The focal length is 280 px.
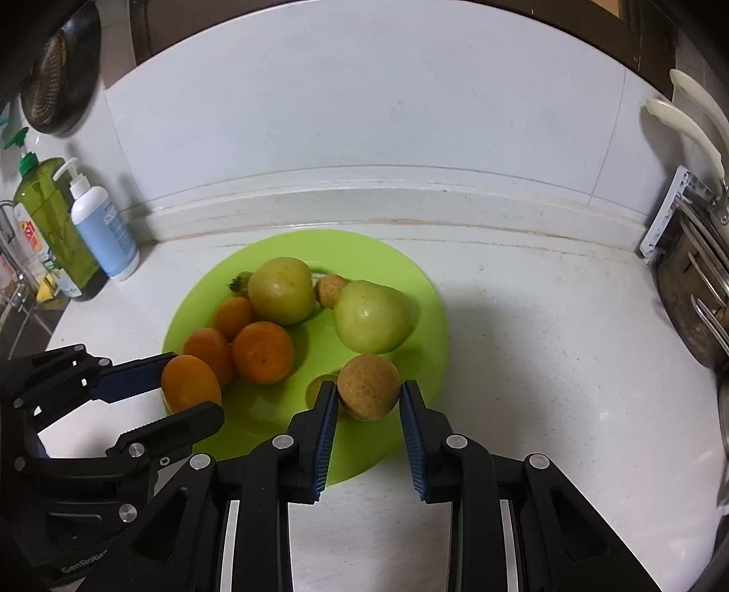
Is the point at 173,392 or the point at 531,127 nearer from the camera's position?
the point at 173,392

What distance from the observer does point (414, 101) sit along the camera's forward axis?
20.1 centimetres

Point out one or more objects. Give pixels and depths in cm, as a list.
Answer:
- green plate [428,314]: 19.4 cm
- brown round fruit [368,387]: 10.8 cm

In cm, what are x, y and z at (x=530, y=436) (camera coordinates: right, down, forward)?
(11.0, 8.4, 15.4)

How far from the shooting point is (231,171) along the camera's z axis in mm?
258

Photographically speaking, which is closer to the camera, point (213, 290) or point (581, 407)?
point (581, 407)

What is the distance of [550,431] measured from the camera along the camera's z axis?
0.15 meters

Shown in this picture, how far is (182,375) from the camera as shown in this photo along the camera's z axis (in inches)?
4.48

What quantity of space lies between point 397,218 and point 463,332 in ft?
0.49

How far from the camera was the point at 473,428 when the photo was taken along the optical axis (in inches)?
6.40

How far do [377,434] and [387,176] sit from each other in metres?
0.24

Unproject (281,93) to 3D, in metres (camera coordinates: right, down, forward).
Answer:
(-0.081, -0.205, 0.193)

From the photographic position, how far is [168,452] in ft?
0.27

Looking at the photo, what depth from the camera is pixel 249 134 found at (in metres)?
0.23

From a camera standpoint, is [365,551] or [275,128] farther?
[275,128]

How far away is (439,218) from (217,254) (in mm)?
252

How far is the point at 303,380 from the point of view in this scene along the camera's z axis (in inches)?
7.23

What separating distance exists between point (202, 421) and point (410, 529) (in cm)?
12.6
